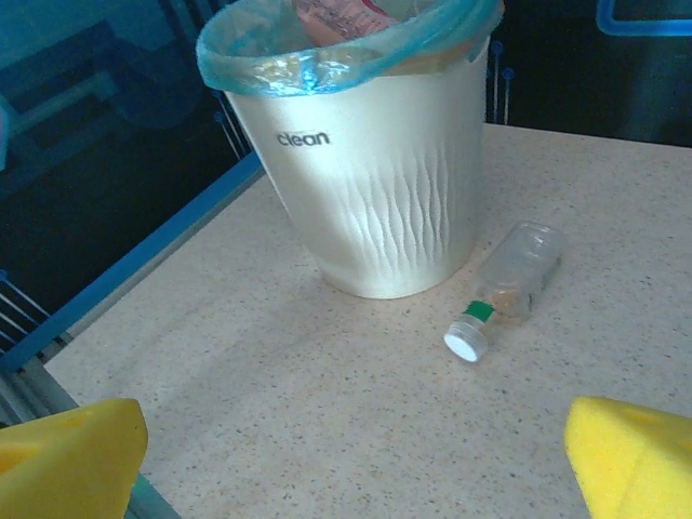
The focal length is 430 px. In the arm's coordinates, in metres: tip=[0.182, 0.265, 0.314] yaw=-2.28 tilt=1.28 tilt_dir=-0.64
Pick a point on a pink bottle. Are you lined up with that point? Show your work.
Pink bottle: pixel (332, 22)
Spot straight below the gripper: below the image
Error right in the image ≈ -0.021 m
Error up in the image ≈ 0.402 m
Image right, in the arm's axes = (cos(yaw), sin(yaw)) = (cos(-2.28), sin(-2.28)) = (-0.651, -0.759)
Image up, in the arm's axes = (-sin(yaw), cos(yaw)) = (0.759, -0.651)
Move = error right × image right + error up × image up = -0.021 × (-0.651, -0.759) + 0.402 × (0.759, -0.651) = (0.319, -0.246) m
Goal = tip + move = (0.182, 0.265) + (0.319, -0.246) = (0.501, 0.019) m
Length of the move = √(0.319² + (-0.246)²) = 0.403 m
Lined up (within 0.02 m)? 0.403 ≥ 0.02, so no
